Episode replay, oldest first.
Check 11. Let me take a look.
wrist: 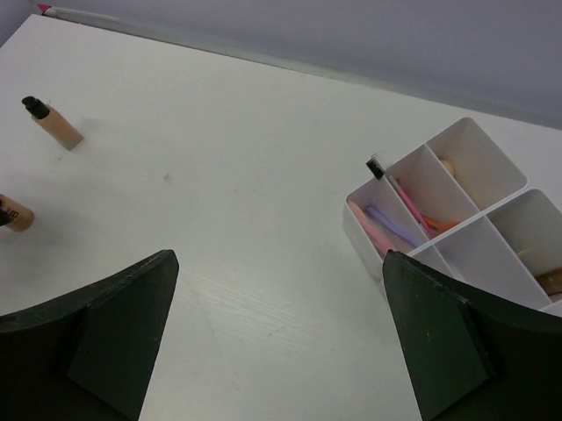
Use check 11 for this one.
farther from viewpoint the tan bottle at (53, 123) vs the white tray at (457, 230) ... The tan bottle
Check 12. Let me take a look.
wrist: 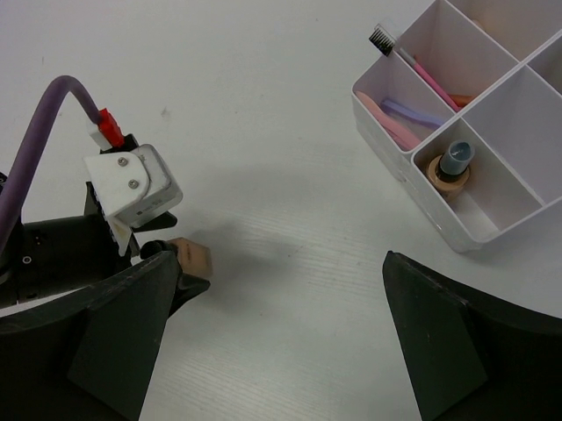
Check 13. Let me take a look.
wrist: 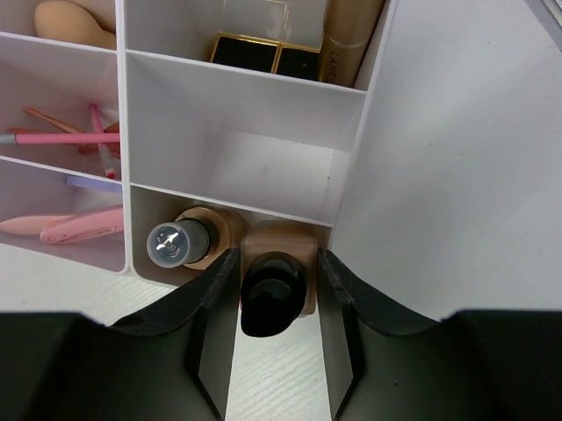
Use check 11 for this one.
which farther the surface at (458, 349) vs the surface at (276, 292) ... The surface at (276, 292)
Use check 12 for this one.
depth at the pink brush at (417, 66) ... 314 mm
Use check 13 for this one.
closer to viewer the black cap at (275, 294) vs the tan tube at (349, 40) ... The black cap
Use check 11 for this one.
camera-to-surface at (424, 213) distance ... 432 mm
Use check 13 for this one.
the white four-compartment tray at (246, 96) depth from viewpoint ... 154 mm
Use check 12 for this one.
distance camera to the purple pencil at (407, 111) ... 353 mm
